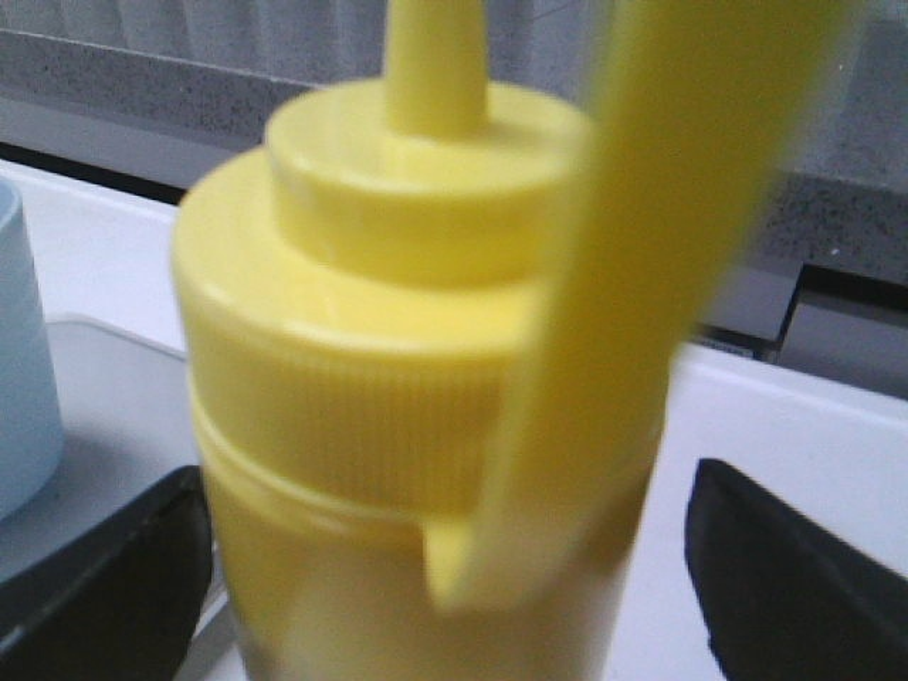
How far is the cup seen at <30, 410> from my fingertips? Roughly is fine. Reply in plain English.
The cup seen at <30, 410> sits 6 in from the gripper's fingertips.
